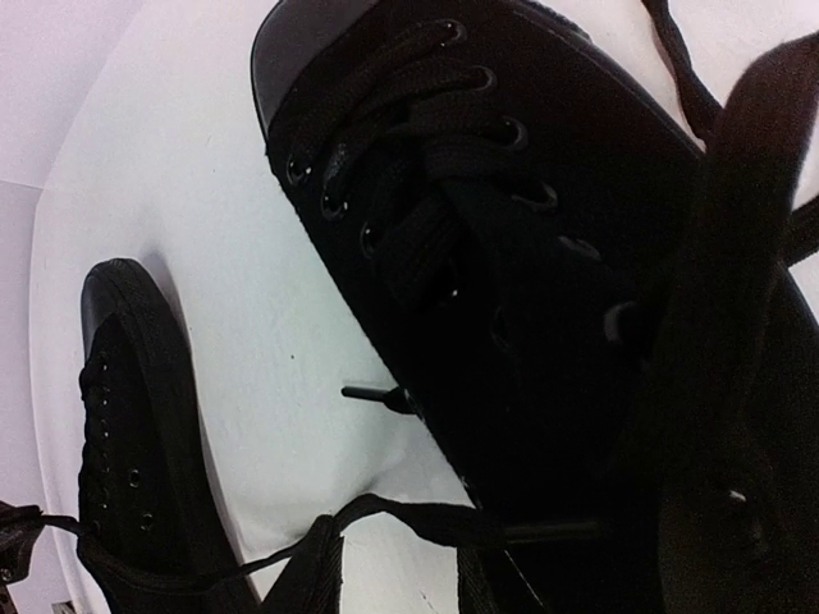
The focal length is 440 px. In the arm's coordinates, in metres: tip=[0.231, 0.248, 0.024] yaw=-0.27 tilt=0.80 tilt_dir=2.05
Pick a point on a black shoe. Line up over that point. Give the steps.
Black shoe: at (558, 293)
Going straight down, the gripper lands at: (467, 494)
Gap right in the picture: about 0.043 m
Gap up in the picture: about 0.048 m
Picture right, in the arm's axes = (cos(yaw), sin(yaw)) = (cos(-0.27), sin(-0.27)) = (0.964, -0.267)
Picture up, in the arm's axes = (-sin(yaw), cos(yaw)) = (0.267, 0.964)
Move = gap right * picture right + gap up * picture up = 0.043 * (0.964, -0.267) + 0.048 * (0.267, 0.964) = (0.054, 0.035) m
New position = tip + move = (0.231, 0.248) + (0.054, 0.035) = (0.285, 0.283) m
Distance to move = sqrt(0.054^2 + 0.035^2) = 0.064 m
Already lined up (within 0.02 m)? 0.064 >= 0.02, so no
